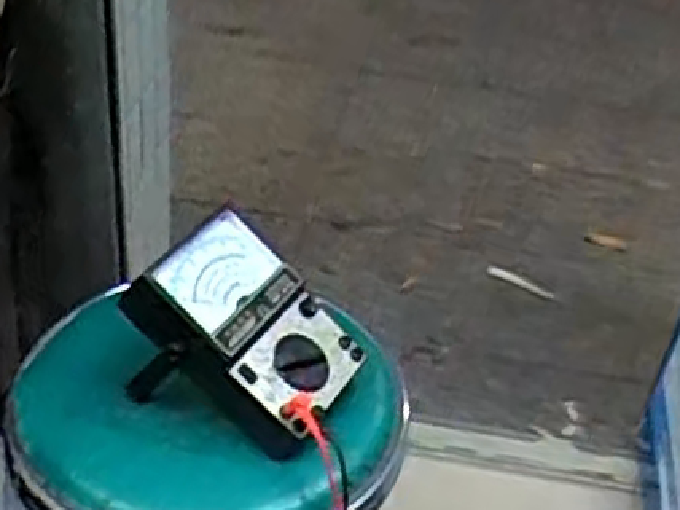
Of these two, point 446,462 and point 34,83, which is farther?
point 446,462

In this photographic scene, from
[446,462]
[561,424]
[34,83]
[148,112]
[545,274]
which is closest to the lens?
[34,83]

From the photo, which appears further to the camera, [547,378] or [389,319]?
[389,319]

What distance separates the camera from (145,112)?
3.531 feet

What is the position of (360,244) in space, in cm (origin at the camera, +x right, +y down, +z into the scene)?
(3.9, -2.0, 200.5)

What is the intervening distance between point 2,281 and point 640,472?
88.9 cm

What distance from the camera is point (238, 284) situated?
30.63 inches

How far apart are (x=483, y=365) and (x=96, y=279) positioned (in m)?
0.804

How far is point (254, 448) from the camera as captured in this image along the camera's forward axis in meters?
0.773

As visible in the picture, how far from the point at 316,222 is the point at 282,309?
1.365m

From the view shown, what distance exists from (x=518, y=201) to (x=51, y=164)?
1210mm

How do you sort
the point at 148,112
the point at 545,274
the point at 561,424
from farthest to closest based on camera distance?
the point at 545,274, the point at 561,424, the point at 148,112

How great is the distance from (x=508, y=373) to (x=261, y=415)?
1.022 meters

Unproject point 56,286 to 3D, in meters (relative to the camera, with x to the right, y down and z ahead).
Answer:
(-0.300, 0.033, 1.113)

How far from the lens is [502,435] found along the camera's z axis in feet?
5.000

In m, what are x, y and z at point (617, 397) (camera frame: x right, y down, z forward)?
(0.458, 0.235, 1.745)

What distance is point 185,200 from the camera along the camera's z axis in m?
1.952

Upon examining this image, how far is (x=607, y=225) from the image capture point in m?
1.963

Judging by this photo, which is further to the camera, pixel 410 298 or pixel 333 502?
pixel 410 298

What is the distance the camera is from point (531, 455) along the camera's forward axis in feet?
4.783

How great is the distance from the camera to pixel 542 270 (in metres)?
1.921

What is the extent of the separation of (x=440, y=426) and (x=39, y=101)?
785 mm

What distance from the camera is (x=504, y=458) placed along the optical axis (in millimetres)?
1454
